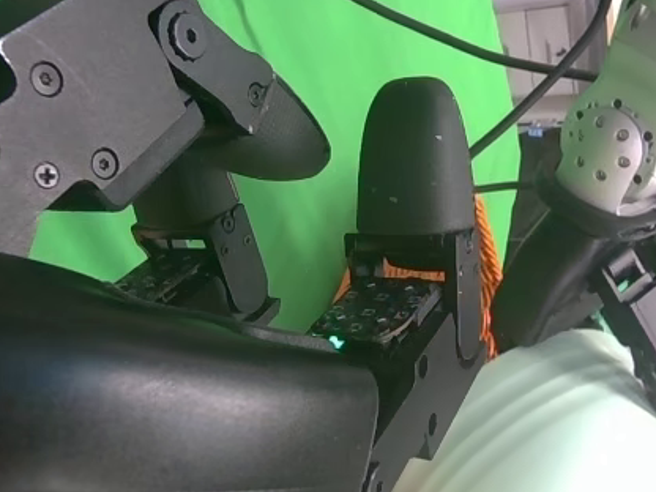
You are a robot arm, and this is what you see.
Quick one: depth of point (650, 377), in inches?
Approximately 11.8 inches.
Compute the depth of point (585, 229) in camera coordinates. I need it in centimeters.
That's 28.7 centimeters.
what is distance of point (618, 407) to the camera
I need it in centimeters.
I'd estimate 28.7 centimeters.
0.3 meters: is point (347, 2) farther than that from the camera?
yes
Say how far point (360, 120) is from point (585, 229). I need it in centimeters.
I'd say 20.5 centimeters.
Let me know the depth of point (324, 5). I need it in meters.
It's roughly 0.401 meters from the lens.
